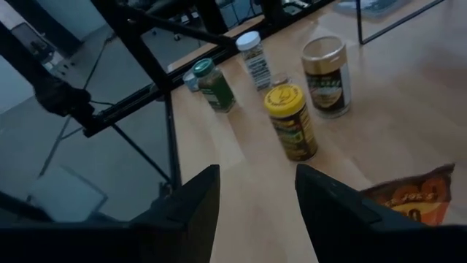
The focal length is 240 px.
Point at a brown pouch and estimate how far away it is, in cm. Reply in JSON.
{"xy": [416, 196], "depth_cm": 16.8}
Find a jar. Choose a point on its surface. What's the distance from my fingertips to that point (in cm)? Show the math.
Where the fingertips would meet: pixel (258, 172), depth: about 10.9 cm
Jar: pixel (213, 85), depth: about 45.3 cm
Forward = object depth - fingertip depth = 45.3 - 10.9 = 34.4 cm
Right of the fingertips: about -5.3 cm
Down from the fingertips: about -10.8 cm
Straight-line distance = sqrt(forward^2 + right^2 + down^2) = sqrt(34.4^2 + (-5.3)^2 + (-10.8)^2) = 36.4 cm
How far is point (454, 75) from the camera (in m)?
0.339
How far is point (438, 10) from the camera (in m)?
0.446
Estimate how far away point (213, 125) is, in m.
0.493
